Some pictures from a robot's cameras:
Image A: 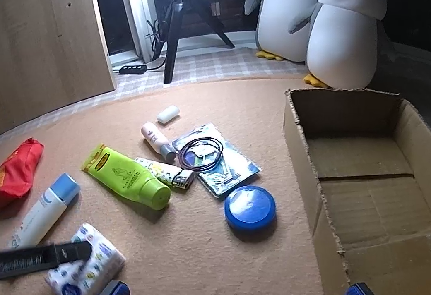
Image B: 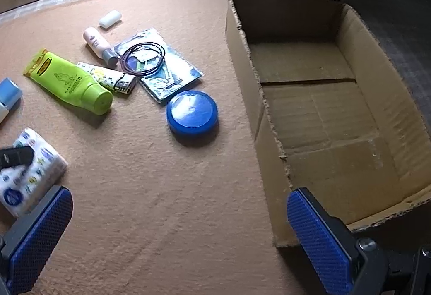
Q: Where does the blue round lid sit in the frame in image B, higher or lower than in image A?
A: higher
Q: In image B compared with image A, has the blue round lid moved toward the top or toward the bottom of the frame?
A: toward the top
